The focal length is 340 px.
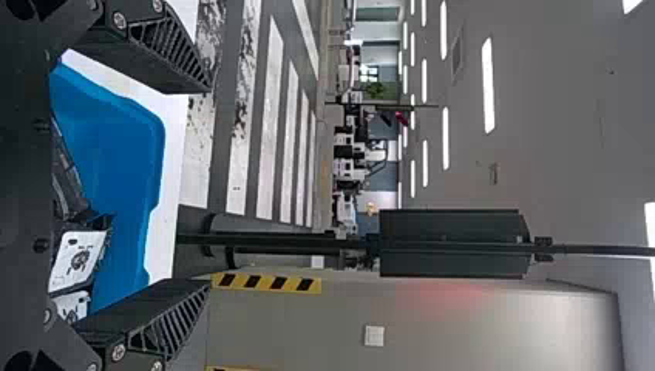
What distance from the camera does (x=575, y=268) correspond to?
8.319ft

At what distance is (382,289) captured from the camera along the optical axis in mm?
2277

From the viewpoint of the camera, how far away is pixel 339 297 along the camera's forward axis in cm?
229.9

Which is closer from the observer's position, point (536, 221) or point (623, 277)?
point (623, 277)

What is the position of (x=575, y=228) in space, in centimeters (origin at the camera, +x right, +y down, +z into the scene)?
(184.8, 33.3, 252.4)

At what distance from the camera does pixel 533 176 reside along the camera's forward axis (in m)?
3.14

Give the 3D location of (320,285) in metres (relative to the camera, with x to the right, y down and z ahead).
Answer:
(-0.081, 0.706, 2.343)

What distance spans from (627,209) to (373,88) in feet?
17.20

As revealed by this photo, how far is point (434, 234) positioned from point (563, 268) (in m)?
1.74

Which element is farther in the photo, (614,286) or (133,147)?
(614,286)

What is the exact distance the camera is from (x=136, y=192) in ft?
1.38

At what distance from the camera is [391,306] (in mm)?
2240

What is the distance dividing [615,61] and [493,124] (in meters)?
1.78

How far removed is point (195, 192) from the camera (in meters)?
2.19

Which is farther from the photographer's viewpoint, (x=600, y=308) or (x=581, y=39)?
(x=581, y=39)

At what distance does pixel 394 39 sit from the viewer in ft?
22.87

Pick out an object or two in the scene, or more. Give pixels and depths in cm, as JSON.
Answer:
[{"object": "labelled packet", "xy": [78, 262], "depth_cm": 32.7}]

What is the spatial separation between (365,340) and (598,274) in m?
1.68
